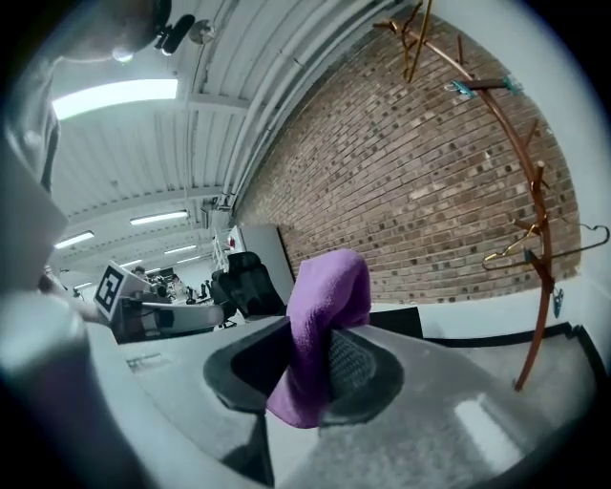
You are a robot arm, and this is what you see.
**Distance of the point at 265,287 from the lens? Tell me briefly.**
The z-distance from the camera to the point at 265,287 is 125.4 centimeters.

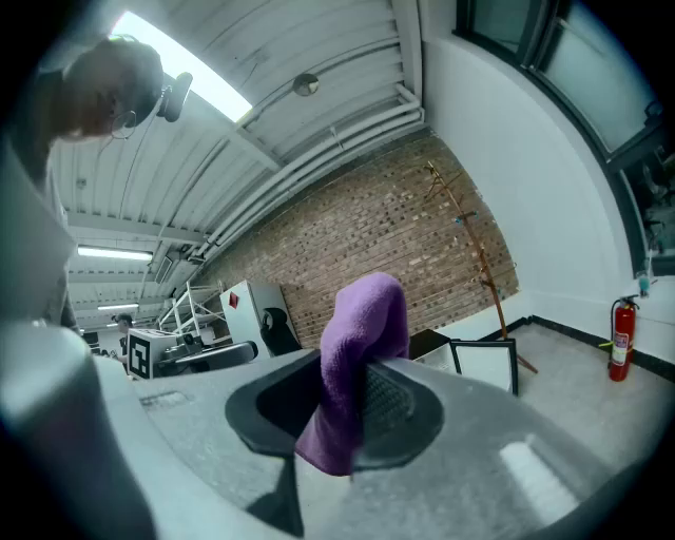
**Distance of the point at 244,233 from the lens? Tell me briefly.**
The z-distance from the camera to the point at 244,233 is 233.7 centimeters.

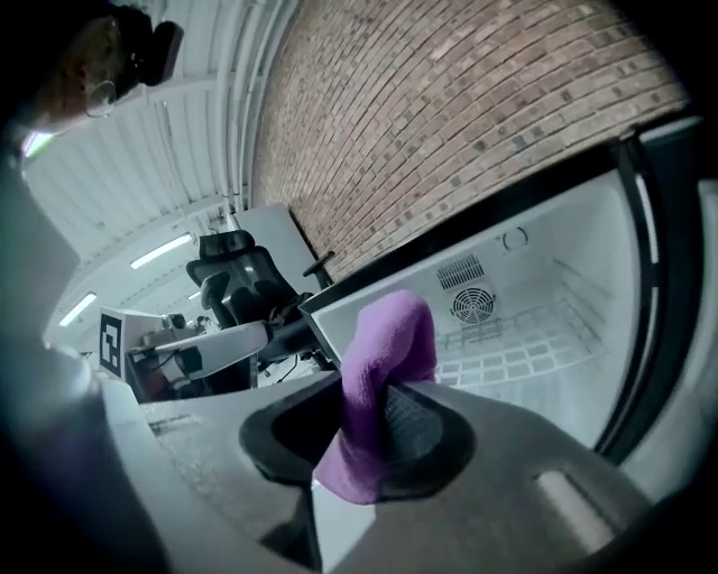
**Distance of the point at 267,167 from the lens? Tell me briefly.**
The z-distance from the camera to the point at 267,167 is 151.2 centimeters.

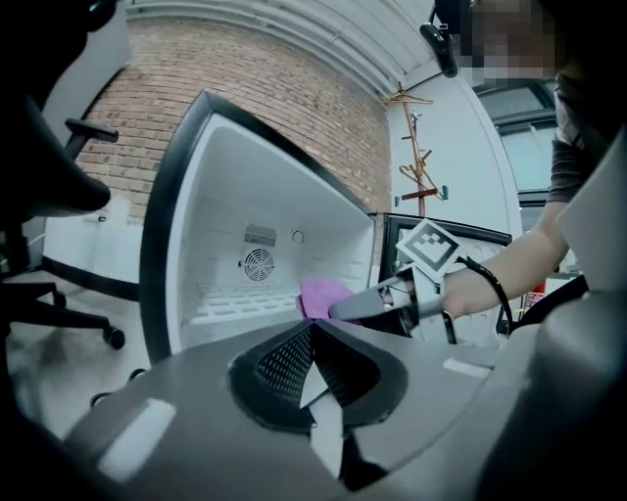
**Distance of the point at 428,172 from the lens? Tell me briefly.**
The z-distance from the camera to the point at 428,172 is 111.1 centimeters.

